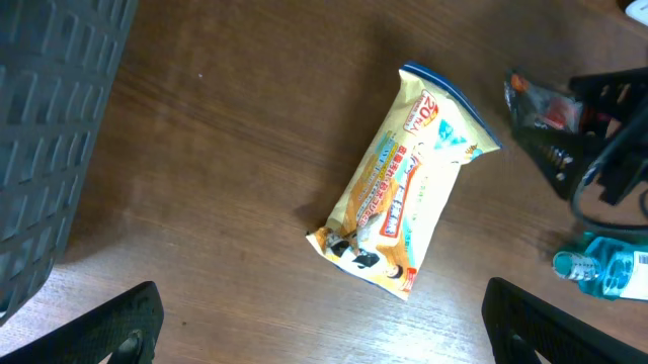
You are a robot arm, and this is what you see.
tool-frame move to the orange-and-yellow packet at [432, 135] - 0.100 m to the right, 0.024 m down, 0.224 m forward
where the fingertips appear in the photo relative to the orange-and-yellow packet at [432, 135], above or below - below
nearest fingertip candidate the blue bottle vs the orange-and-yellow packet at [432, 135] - the orange-and-yellow packet
